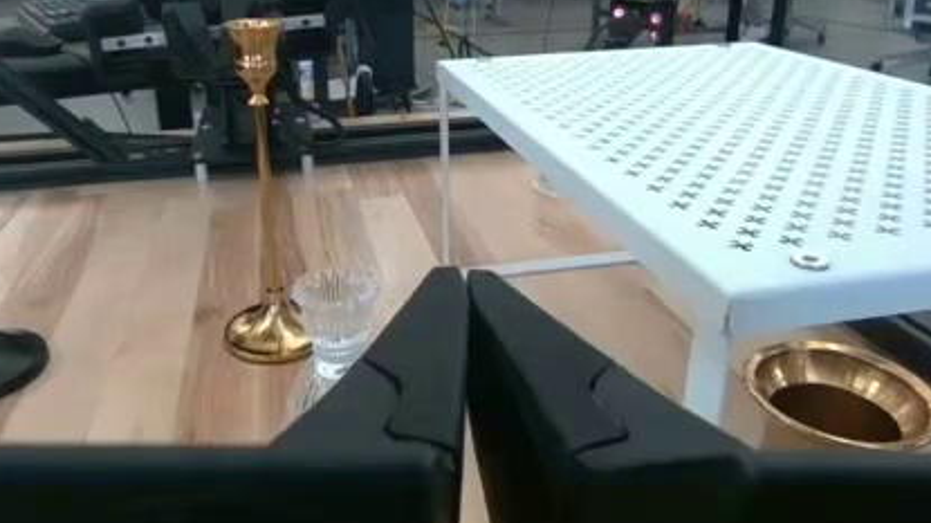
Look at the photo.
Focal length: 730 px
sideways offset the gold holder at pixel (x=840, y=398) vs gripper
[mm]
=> right by 74 millimetres
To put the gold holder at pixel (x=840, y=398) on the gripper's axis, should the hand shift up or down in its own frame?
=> down
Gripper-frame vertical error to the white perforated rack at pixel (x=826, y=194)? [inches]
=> down by 1.3 inches
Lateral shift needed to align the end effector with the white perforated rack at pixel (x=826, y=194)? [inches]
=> right by 5.1 inches
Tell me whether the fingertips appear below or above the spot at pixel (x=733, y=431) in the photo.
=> above
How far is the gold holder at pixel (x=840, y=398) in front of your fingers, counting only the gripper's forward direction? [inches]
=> about 0.8 inches
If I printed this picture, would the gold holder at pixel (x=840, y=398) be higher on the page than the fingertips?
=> no
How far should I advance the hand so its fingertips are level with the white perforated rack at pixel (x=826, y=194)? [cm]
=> about 12.4 centimetres
